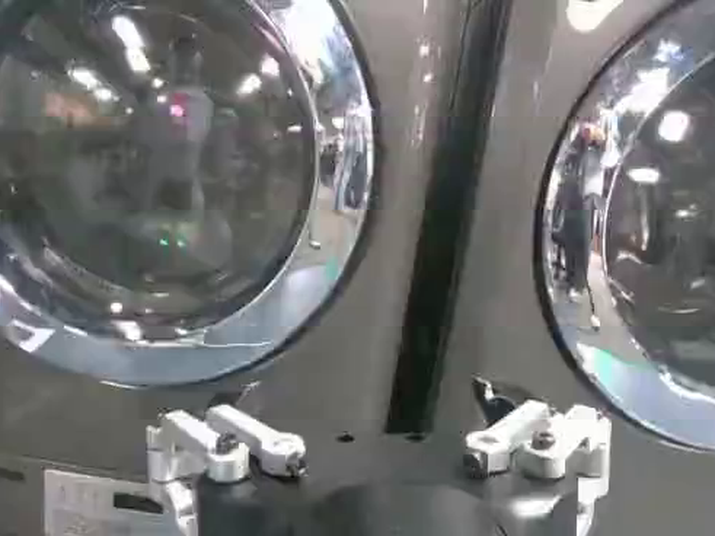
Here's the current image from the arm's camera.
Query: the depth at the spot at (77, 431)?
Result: 0.646 metres
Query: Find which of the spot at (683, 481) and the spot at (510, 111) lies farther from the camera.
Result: The spot at (683, 481)
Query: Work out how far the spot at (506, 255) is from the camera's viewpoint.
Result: 0.586 metres
